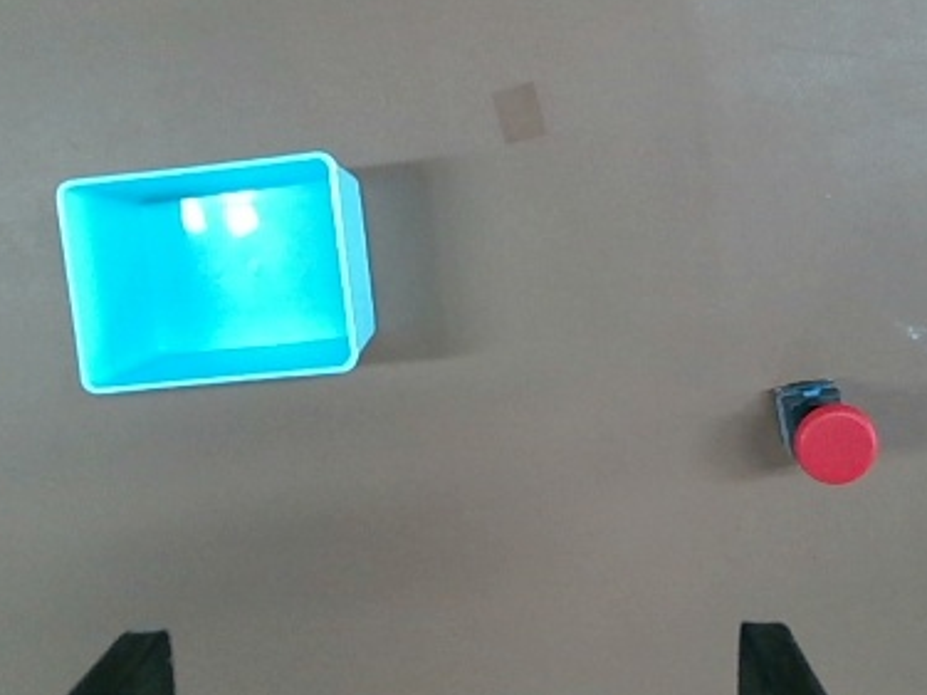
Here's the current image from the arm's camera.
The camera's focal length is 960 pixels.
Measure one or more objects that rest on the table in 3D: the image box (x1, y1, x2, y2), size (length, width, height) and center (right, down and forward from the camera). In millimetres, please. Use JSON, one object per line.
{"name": "blue plastic box", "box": [57, 153, 376, 393], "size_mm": [151, 112, 63], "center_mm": [-122, -41, 519]}

